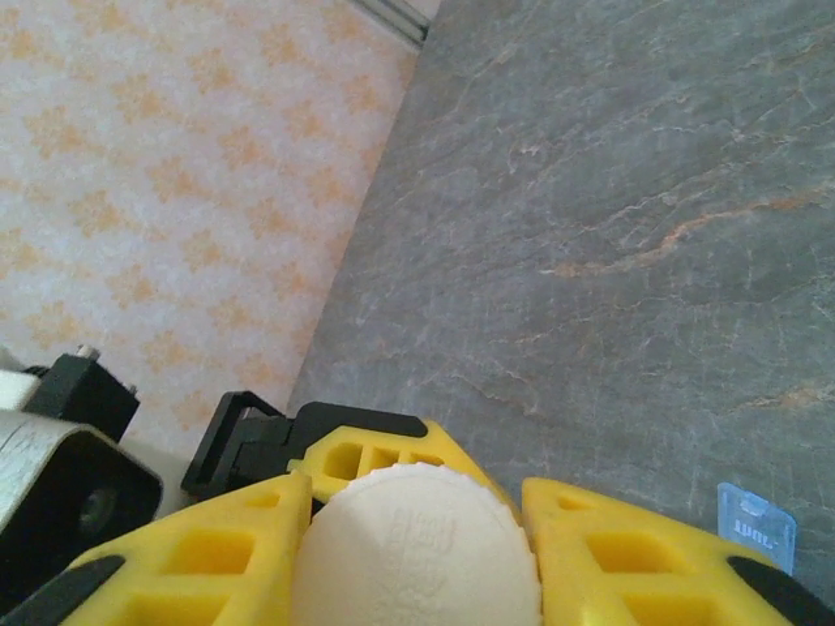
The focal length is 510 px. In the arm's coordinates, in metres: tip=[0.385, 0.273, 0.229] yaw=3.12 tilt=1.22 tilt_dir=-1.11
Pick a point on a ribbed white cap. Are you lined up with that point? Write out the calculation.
Ribbed white cap: at (418, 540)
Going straight down, the gripper lands at: (795, 549)
Error right in the picture ~ 0.012 m, after correcting for the viewing angle (in raw pixels, the point is left of the landing spot)
Error up in the picture ~ -0.009 m
Picture right, in the arm's axes = (cos(yaw), sin(yaw)) = (cos(3.12), sin(3.12)) = (-1.000, 0.022)
Picture up, in the arm's axes = (-sin(yaw), cos(yaw)) = (-0.022, -1.000)
Move = error right * picture right + error up * picture up = 0.012 * (-1.000, 0.022) + (-0.009) * (-0.022, -1.000) = (-0.012, 0.009) m
New position = tip + move = (0.385, 0.273) + (-0.012, 0.009) = (0.373, 0.282) m
Length of the move = sqrt((-0.012)**2 + 0.009**2) = 0.015 m
Lined up (within 0.02 m)? 0.015 < 0.02, so yes
